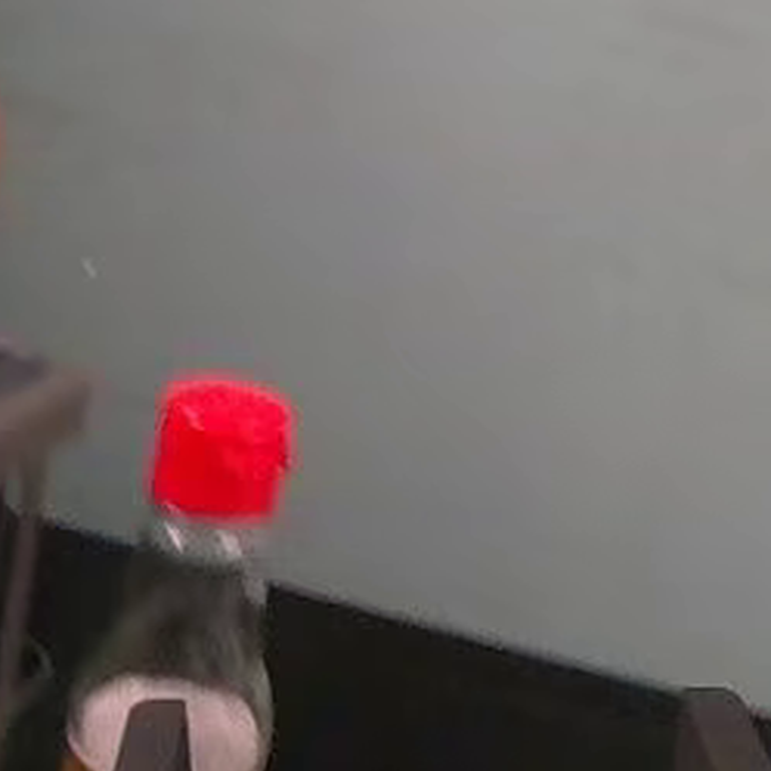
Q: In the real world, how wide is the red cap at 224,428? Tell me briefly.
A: 2.8 centimetres, roughly.
